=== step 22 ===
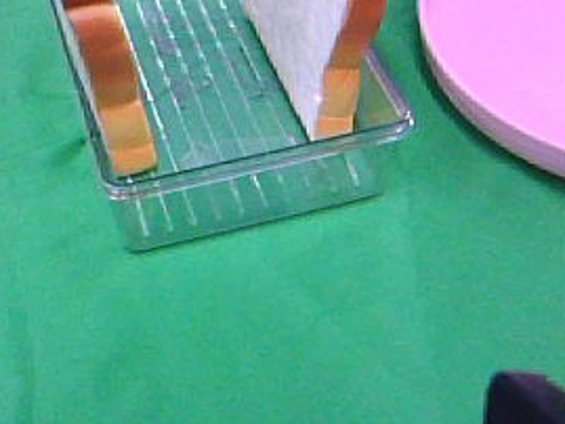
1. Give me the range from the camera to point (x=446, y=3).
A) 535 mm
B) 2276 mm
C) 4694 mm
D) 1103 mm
A)
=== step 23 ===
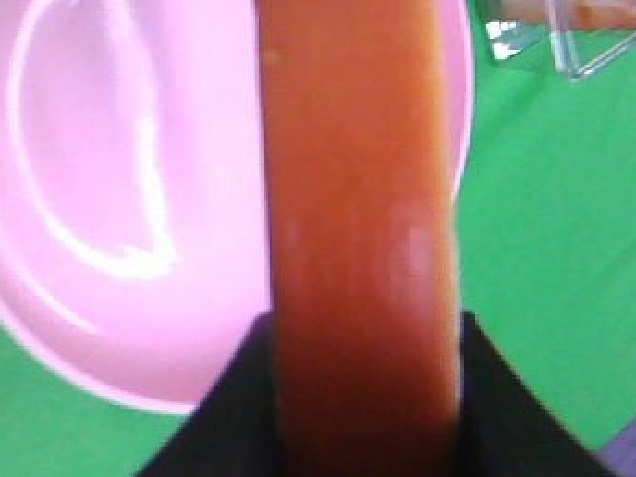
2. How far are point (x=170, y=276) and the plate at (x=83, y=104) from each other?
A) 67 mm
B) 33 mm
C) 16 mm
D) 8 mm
A)
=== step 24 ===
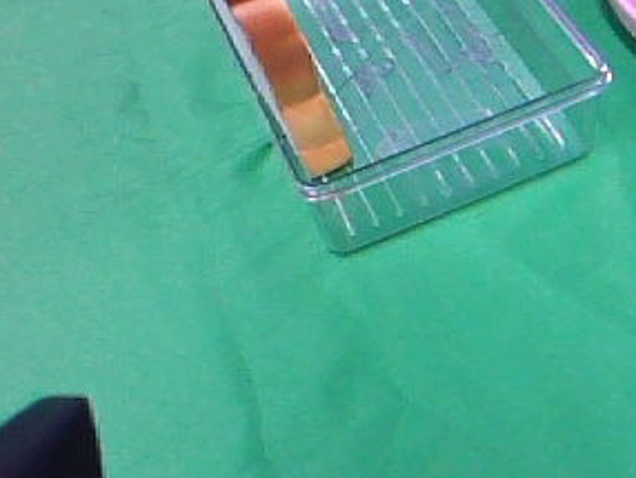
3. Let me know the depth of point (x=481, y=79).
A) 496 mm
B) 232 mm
A)
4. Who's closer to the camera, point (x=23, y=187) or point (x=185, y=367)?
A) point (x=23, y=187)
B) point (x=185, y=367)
B)
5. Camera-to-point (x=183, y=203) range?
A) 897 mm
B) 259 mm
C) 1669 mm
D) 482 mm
D)
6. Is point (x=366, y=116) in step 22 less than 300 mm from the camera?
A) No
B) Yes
A)
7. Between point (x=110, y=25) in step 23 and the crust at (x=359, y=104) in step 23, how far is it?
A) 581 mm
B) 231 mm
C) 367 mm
B)
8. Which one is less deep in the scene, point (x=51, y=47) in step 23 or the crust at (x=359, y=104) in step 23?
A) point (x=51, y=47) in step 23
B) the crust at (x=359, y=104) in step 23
B)
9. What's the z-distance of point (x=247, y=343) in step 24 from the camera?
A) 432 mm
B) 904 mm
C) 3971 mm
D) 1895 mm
A)
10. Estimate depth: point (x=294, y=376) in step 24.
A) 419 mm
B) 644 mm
A)
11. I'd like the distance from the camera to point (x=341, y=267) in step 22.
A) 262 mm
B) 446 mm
B)
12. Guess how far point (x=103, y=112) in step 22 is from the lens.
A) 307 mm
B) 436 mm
B)
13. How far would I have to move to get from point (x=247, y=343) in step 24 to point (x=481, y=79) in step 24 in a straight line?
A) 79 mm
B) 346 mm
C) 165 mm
C)
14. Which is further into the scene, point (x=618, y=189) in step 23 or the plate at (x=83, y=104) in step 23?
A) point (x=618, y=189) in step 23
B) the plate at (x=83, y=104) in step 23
A)
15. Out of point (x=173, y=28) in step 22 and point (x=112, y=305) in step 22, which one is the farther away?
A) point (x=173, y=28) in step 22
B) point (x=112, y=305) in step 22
A)
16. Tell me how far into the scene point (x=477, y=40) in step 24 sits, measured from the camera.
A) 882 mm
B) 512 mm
B)
